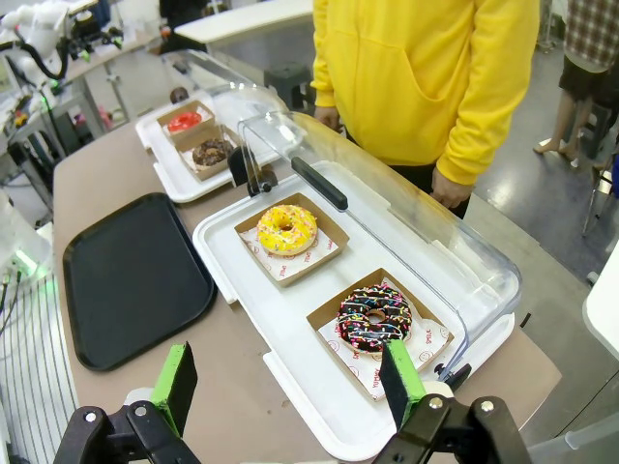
Q: Is it wrong to say the dark sprinkled donut seen at [379, 300] isn't to the left of the yellow donut seen at [286, 227]?
A: No
Q: If you traced a finger across the picture starting from its left side, would it hit the dark sprinkled donut seen at [379, 300] after the yellow donut seen at [286, 227]?
A: Yes
Q: Looking from the bottom of the picture upward, is the yellow donut seen at [286, 227] seen earlier than the dark sprinkled donut seen at [379, 300]?
A: No
Q: After turning the picture upside down, would the dark sprinkled donut seen at [379, 300] end up nearer the top edge than the yellow donut seen at [286, 227]?
A: Yes
